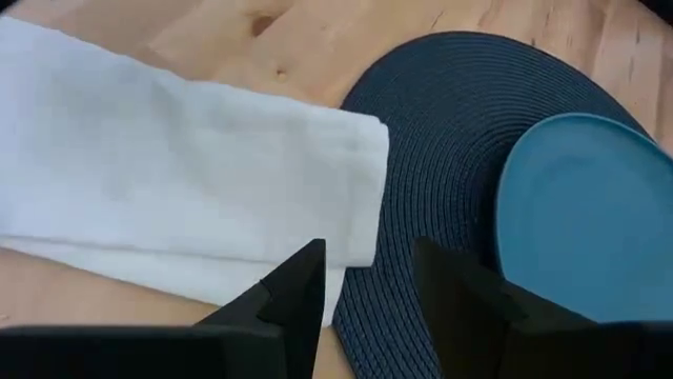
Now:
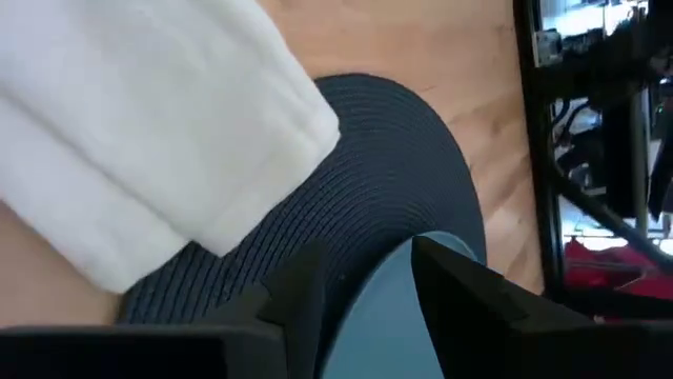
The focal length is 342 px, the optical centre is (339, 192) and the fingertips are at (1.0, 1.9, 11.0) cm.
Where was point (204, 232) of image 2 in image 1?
[348, 256]
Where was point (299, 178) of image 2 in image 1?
[378, 184]
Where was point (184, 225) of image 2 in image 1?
[333, 261]
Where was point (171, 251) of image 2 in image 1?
[339, 281]
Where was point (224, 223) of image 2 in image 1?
[354, 243]
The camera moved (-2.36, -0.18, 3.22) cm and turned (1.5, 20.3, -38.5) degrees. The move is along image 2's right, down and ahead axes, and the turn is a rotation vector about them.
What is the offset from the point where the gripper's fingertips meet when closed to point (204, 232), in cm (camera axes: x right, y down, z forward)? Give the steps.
In image 1: (348, 256)
Lens distortion: small
Without the rotation = (348, 256) rotated by (-1.5, -20.3, 38.5) degrees = (182, 219)
Shift in x = 182 - 204 = -22 px
Pixels from centre = 182 - 339 = -157 px
Depth = (focal length × move right - pixels from centre × move ahead) / shift = (342 × (-2.36) - (-157) × 3.22) / (-22) = (-807.12 - (-505.54)) / (-22) = -301.58 / (-22) = 13.7 cm
Right of the camera = (x - centre x) × depth / focal length = (204 - 339) × 13.7 / 342 = -5.4 cm
Down from the camera = (y - centre y) × depth / focal length = (232 - 192) × 13.7 / 342 = 1.6 cm
From the fingertips = (right, down, depth) - fingertips = (-5.4, 1.6, 13.7) - (1.0, 1.9, 11.0) = (-6.4, -0.3, 2.7) cm
If I closed now, would that point be between the fingertips? no
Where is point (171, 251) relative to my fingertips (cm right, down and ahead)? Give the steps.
In image 1: (339, 281)
Lens distortion: small
Without the rotation = (339, 281) rotated by (-1.5, -20.3, 38.5) degrees = (155, 235)
Shift in x = 155 - 171 = -16 px
Pixels from centre = 155 - 339 = -184 px
Depth = (focal length × move right - pixels from centre × move ahead) / shift = (342 × (-2.36) - (-184) × 3.22) / (-16) = (-807.12 - (-592.48)) / (-16) = -214.64 / (-16) = 13.4 cm
Right of the camera = (x - centre x) × depth / focal length = (171 - 339) × 13.4 / 342 = -6.6 cm
Down from the camera = (y - centre y) × depth / focal length = (251 - 192) × 13.4 / 342 = 2.3 cm
From the fingertips = (right, down, depth) - fingertips = (-6.6, 2.3, 13.4) - (1.0, 1.9, 11.0) = (-7.6, 0.4, 2.4) cm
If I closed now, would that point be between the fingertips? no
